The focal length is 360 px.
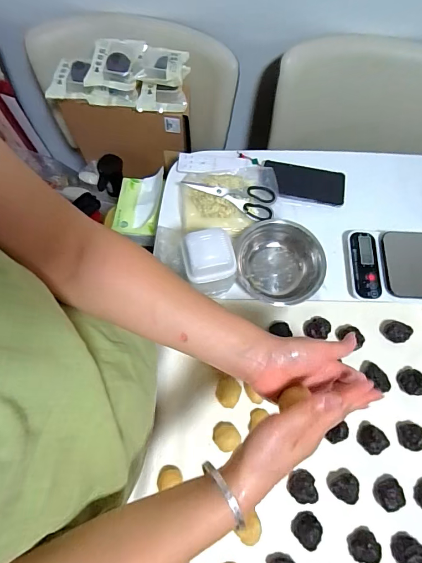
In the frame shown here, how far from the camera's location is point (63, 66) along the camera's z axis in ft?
2.141

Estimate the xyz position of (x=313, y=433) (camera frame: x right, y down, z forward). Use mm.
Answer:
(92, 135, 335)

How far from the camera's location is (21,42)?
0.729 metres

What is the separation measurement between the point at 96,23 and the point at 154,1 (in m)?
0.142

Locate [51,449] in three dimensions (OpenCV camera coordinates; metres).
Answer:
(-0.129, 0.134, 0.301)

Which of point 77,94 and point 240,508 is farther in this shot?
point 77,94

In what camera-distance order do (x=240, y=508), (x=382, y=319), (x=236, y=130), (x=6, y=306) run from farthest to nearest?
(x=236, y=130), (x=382, y=319), (x=240, y=508), (x=6, y=306)

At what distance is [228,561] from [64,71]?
0.851m

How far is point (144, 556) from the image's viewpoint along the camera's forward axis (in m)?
0.312

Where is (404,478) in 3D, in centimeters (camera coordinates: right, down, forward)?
(28.6, 28.8, 55.7)

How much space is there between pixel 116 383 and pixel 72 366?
0.091 m

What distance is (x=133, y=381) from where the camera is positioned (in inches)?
15.73

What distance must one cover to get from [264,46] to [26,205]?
0.729 meters

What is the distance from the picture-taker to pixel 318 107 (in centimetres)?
79.9

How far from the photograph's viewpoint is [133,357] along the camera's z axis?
41.3 cm

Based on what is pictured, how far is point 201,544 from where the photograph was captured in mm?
318

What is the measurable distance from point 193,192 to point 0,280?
0.460m

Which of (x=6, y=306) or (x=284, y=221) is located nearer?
(x=6, y=306)

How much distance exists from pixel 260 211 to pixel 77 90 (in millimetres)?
412

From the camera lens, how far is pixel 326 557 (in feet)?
1.735

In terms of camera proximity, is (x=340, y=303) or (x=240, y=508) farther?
(x=340, y=303)

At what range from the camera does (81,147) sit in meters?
0.814

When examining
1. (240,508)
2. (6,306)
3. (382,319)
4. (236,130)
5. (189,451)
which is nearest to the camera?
(6,306)
